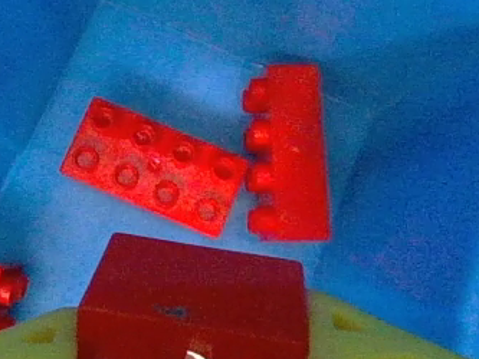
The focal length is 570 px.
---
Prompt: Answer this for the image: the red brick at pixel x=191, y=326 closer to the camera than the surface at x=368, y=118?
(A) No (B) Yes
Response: B

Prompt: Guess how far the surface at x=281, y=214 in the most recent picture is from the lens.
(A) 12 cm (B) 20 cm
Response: B

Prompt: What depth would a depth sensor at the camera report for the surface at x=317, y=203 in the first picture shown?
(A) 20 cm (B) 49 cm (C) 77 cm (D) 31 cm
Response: A

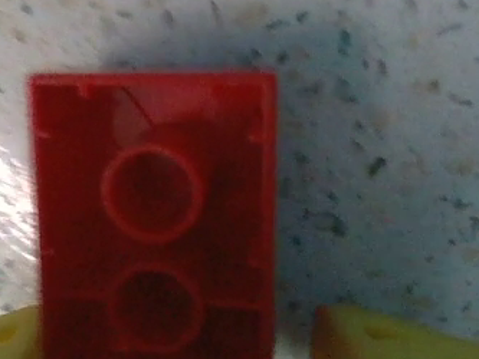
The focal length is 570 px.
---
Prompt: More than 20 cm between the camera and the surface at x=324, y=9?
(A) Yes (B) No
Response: B

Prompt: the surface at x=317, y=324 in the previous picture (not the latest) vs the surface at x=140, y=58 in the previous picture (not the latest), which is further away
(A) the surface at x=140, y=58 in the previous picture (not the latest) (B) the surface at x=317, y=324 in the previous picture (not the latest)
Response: A

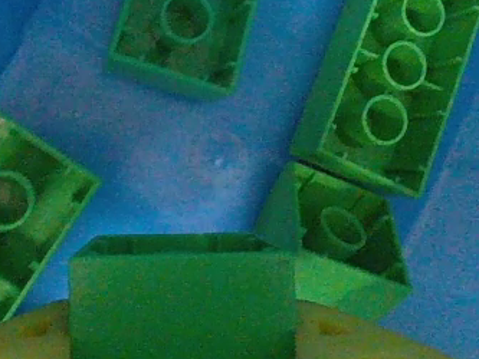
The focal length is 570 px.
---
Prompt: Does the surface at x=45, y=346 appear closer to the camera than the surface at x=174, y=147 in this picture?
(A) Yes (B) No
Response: A

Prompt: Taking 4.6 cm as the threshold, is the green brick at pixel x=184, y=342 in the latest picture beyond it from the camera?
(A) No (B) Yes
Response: B

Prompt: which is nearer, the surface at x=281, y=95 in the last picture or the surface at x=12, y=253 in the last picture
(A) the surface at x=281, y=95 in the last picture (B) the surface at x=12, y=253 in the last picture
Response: B

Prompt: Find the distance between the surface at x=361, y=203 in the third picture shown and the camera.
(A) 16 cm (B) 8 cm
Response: A

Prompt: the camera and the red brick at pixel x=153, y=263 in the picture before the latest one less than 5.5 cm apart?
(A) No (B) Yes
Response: A

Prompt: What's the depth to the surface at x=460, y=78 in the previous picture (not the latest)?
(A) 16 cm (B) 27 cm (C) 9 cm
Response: C

